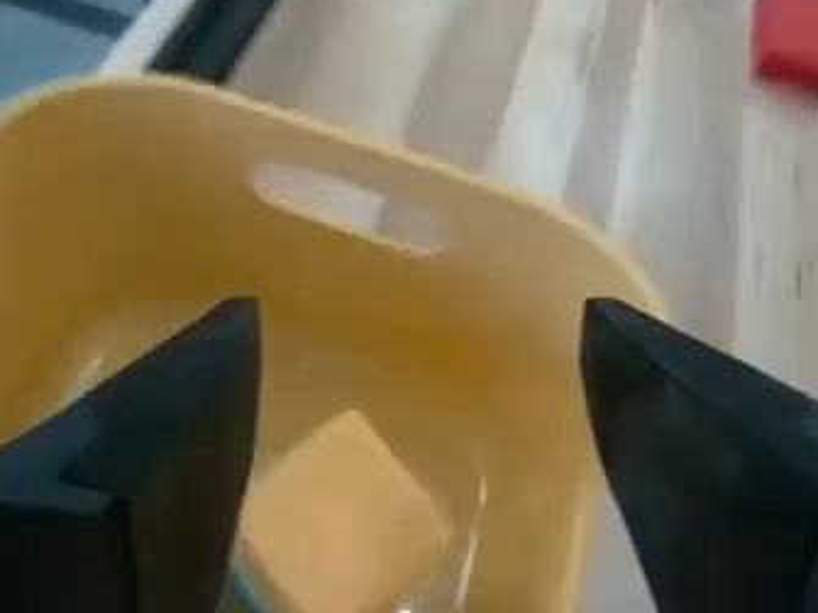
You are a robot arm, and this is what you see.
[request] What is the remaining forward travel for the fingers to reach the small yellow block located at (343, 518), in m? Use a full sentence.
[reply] The small yellow block located at (343, 518) lies ahead of the gripper tips, along the gripper axis, by 0.03 m.
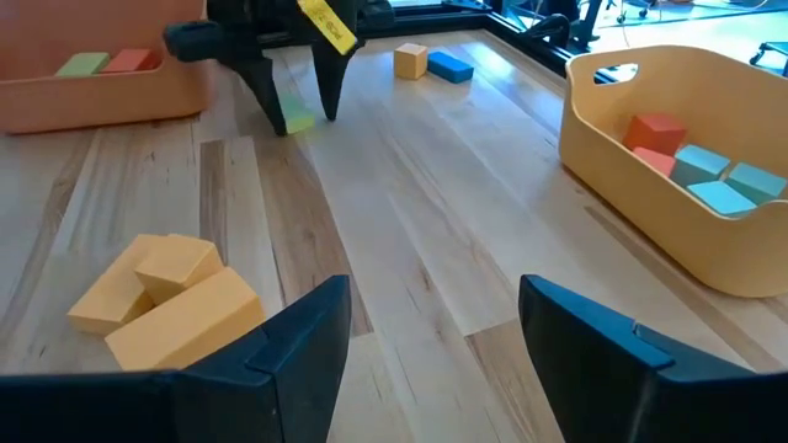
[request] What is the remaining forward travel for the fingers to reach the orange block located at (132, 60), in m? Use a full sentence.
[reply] The orange block located at (132, 60) lies ahead of the gripper tips, along the gripper axis, by 0.33 m.
